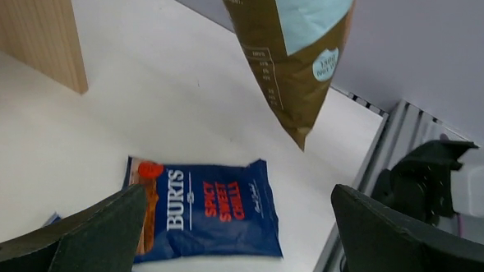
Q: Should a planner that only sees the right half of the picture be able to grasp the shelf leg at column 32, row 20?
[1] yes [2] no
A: 2
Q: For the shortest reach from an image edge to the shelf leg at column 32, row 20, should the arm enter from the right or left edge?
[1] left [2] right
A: 1
